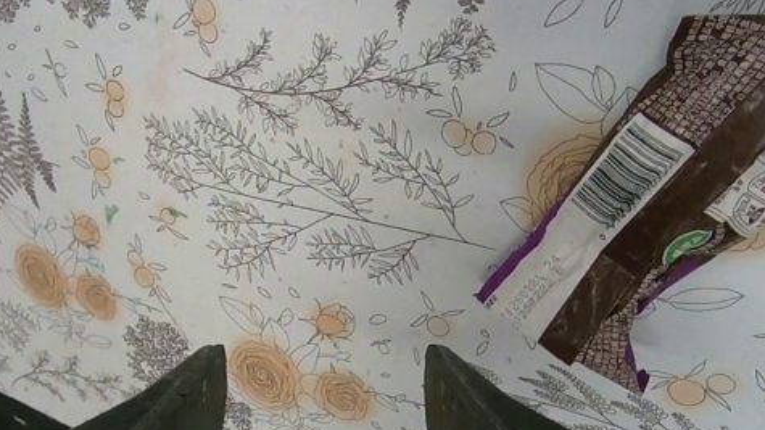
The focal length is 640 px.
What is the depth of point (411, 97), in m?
0.215
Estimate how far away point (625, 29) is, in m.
0.178
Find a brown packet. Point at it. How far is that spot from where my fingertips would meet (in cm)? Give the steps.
Where the fingertips would meet: pixel (323, 359), depth ~ 14.9 cm
Brown packet: pixel (741, 76), depth ~ 15.5 cm
Forward = object depth - fingertip depth = 15.5 - 14.9 = 0.6 cm
Right of the fingertips ~ 10.3 cm
Down from the fingertips ~ -6.9 cm
Total distance = sqrt(forward**2 + right**2 + down**2) = sqrt(0.6**2 + 10.3**2 + (-6.9)**2) = 12.4 cm
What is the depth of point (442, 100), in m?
0.211
